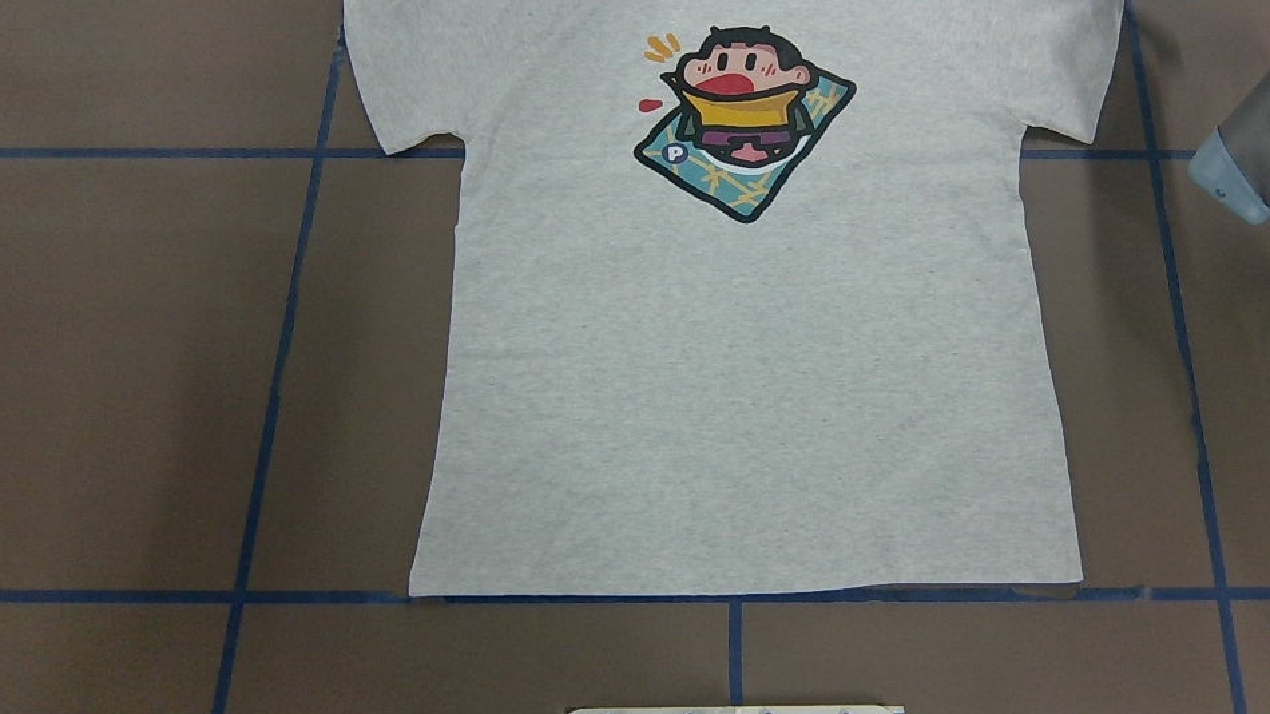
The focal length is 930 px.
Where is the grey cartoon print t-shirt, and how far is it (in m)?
(743, 292), 0.845 m
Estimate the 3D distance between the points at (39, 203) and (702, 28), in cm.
64.0
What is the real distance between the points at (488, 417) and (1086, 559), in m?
0.513
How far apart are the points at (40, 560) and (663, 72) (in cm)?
67.3
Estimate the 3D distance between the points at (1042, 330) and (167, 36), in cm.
89.8
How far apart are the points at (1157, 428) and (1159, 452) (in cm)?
2.1
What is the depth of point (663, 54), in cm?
93.2
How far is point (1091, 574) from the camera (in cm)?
76.5
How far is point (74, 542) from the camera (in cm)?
76.3
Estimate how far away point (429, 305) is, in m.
0.837
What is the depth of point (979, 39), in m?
0.943
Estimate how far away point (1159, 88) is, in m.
0.930
